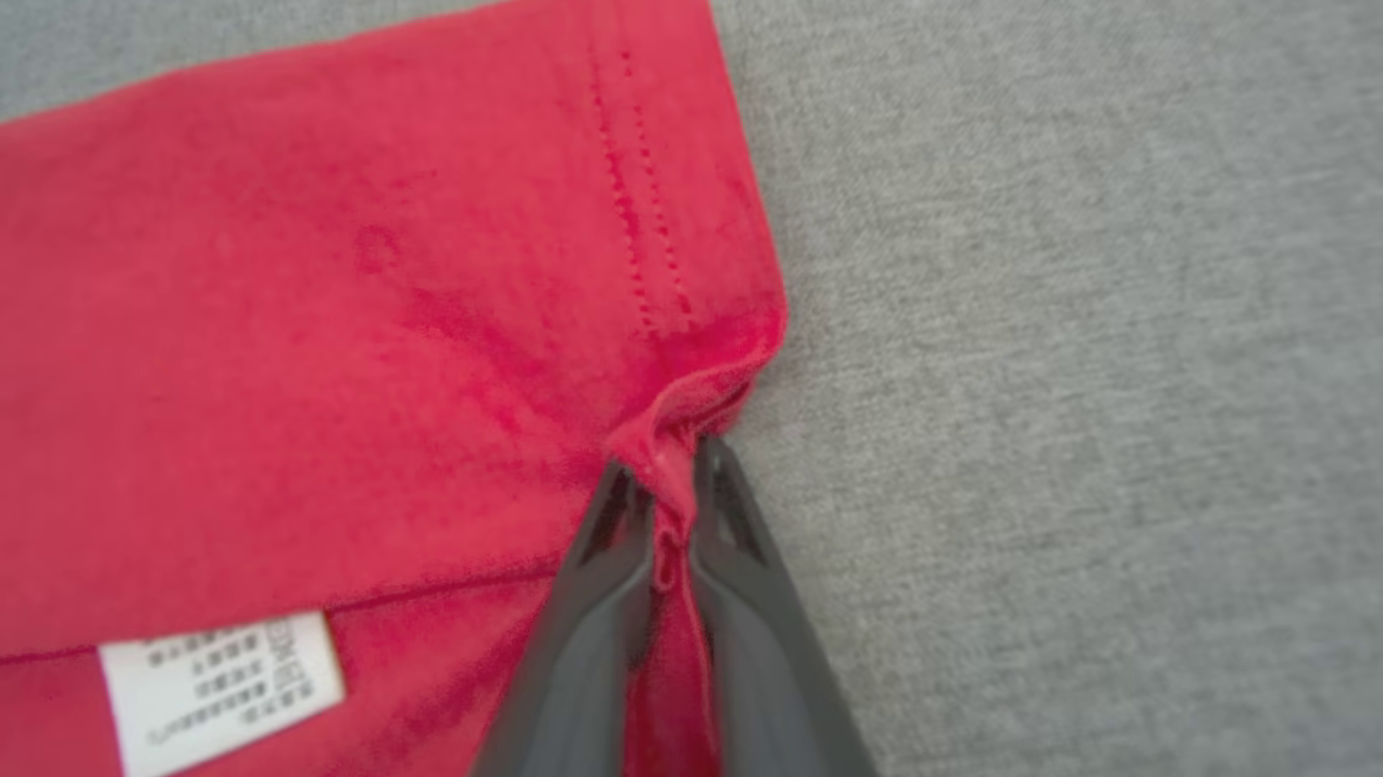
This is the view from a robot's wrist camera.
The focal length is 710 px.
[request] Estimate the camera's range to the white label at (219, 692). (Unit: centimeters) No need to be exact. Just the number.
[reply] 9
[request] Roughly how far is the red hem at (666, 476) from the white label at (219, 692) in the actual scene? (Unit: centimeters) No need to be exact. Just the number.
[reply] 6
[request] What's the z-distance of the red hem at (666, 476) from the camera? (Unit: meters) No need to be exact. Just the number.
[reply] 0.09
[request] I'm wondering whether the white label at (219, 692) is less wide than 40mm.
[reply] yes
